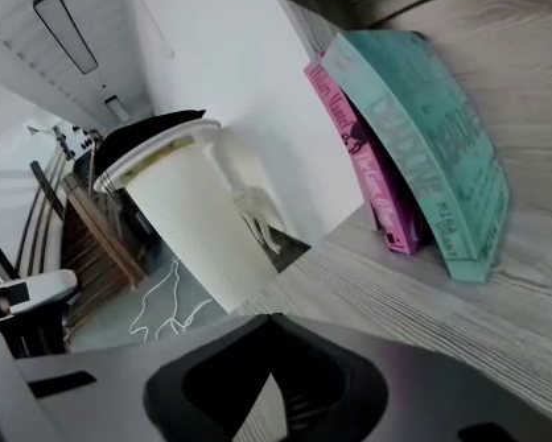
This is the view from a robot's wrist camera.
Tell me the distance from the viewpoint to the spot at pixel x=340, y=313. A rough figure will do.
8 inches
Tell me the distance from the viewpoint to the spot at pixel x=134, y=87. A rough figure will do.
105 inches
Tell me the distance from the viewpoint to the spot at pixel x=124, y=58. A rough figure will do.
73 inches
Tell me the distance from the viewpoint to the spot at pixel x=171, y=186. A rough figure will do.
20 inches
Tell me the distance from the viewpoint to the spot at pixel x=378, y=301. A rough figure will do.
8 inches
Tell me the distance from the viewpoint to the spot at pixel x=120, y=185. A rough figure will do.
20 inches
